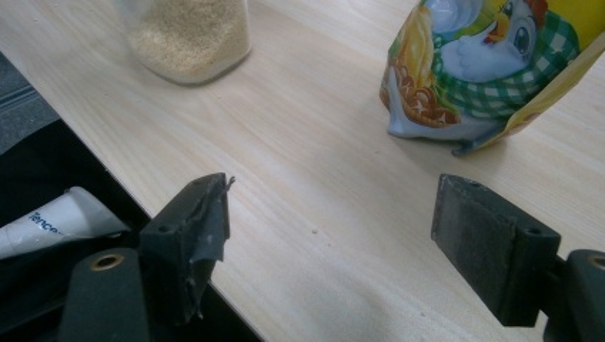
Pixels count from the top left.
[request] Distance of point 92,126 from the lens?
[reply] approx. 0.189m
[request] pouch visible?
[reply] yes
